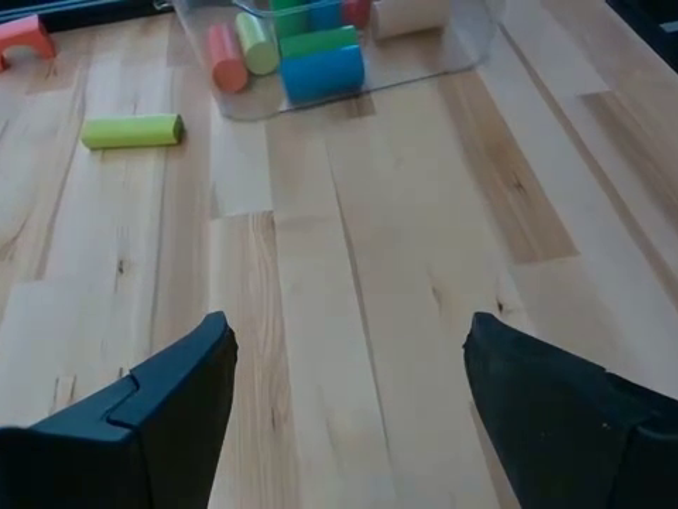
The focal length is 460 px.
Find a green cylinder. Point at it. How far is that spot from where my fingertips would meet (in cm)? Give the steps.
Where the fingertips would meet: at (349, 339), depth ≈ 11.0 cm
Green cylinder: at (304, 44), depth ≈ 36.4 cm
Forward = object depth - fingertip depth = 36.4 - 11.0 = 25.4 cm
Right of the fingertips ≈ -1.2 cm
Down from the fingertips ≈ -19.0 cm
Straight-line distance = √(forward² + right² + down²) = √(25.4² + (-1.2)² + (-19.0)²) = 31.7 cm
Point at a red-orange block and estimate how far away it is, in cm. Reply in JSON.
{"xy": [21, 33], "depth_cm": 43.4}
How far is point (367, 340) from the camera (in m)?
0.252
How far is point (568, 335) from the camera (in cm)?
24.1
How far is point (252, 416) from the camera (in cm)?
23.5
